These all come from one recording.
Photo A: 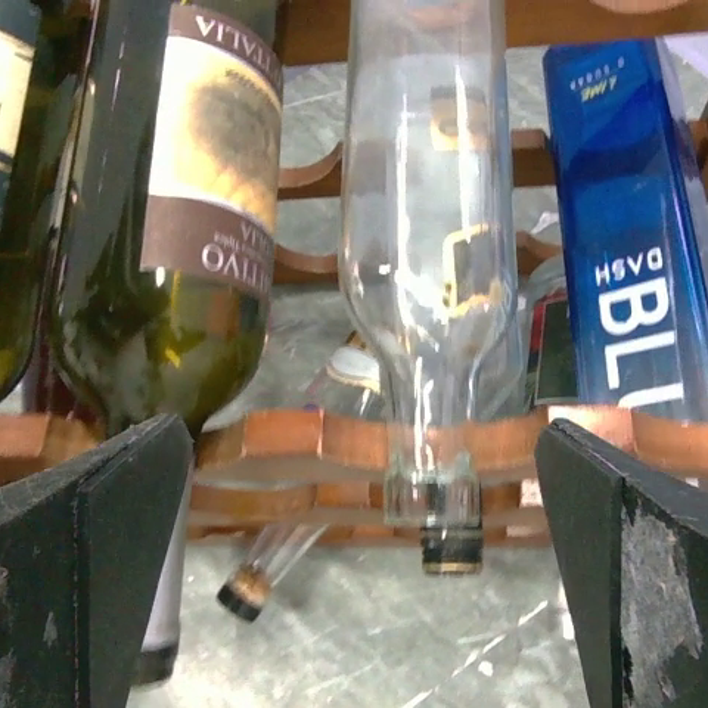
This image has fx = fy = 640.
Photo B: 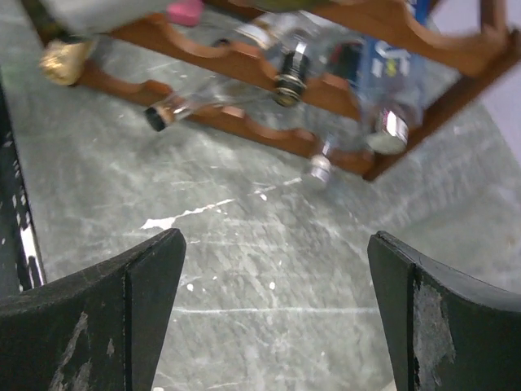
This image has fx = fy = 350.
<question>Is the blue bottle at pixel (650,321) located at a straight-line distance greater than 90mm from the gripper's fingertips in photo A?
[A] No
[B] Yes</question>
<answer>B</answer>
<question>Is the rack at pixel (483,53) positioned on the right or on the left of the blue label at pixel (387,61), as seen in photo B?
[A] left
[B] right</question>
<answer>B</answer>
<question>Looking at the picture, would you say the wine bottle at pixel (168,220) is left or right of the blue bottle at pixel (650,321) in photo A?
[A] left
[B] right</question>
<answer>A</answer>
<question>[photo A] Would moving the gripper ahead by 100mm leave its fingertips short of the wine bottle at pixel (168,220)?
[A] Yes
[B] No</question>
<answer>B</answer>
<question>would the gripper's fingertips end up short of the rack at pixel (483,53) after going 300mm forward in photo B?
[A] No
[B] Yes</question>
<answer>A</answer>
